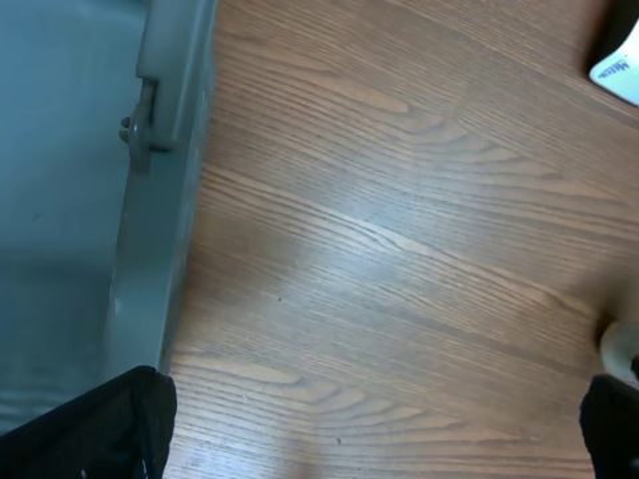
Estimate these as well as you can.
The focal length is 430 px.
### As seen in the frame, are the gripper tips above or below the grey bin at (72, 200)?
The gripper tips appear below the grey bin at (72, 200) in the frame.

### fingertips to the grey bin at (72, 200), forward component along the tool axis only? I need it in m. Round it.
Looks like 0.27 m.

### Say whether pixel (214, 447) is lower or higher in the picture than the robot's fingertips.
Pixel (214, 447) is lower in the picture.

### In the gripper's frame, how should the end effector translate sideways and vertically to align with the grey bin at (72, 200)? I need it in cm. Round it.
The gripper should go 25 cm to the left and 6 cm down.

